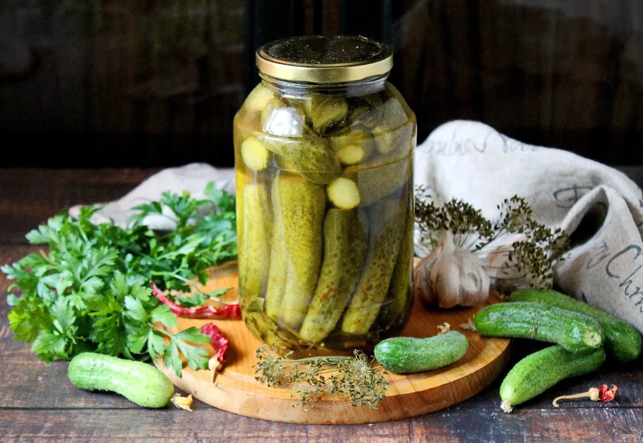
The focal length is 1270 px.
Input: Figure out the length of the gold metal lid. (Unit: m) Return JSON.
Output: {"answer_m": 0.082}
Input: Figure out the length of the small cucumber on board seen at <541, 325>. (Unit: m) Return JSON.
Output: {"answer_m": 0.082}
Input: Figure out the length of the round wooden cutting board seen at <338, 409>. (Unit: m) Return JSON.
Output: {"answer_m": 0.207}
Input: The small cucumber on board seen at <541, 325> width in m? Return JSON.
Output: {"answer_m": 0.022}
